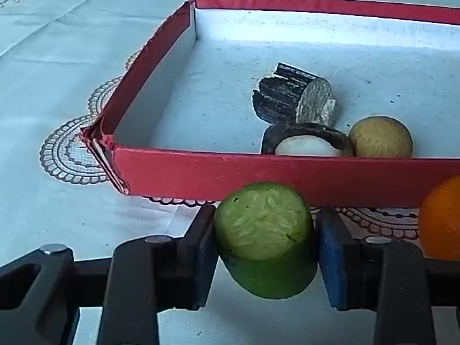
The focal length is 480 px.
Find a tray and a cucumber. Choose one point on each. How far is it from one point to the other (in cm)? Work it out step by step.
Tray: at (178, 131), depth ≈ 25.8 cm
Cucumber: at (266, 240), depth ≈ 13.0 cm
Gap in the image plane ≈ 5.4 cm
Depth gap = 25.8 − 13.0 = 12.8 cm
Total distance = √(gap in the image plane² + depth gap²) = √(5.4² + 12.8²) = 13.9 cm
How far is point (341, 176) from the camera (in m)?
0.191
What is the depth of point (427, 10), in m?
0.350
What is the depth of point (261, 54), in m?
0.344
